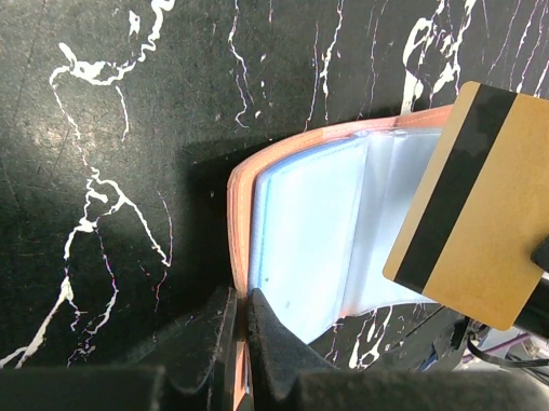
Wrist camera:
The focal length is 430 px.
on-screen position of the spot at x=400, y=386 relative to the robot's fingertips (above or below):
Below
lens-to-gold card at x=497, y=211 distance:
6.0 inches
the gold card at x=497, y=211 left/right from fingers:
Right by 3.7 inches
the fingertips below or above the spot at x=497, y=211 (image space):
Below
